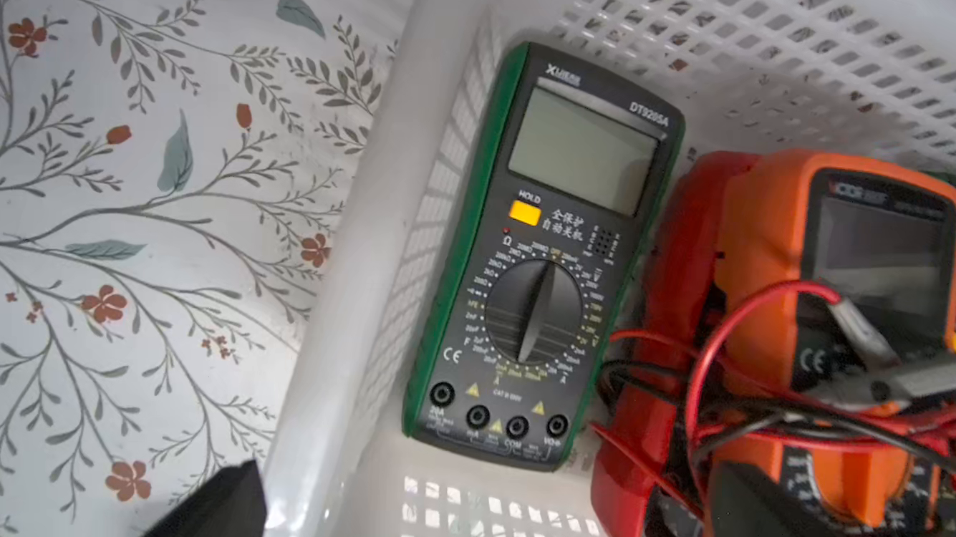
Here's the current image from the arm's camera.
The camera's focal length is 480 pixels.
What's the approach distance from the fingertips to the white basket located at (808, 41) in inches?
4.4
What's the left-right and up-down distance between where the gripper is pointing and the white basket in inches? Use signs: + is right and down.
[+4.5, -2.5]
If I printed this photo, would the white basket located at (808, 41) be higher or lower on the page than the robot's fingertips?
higher
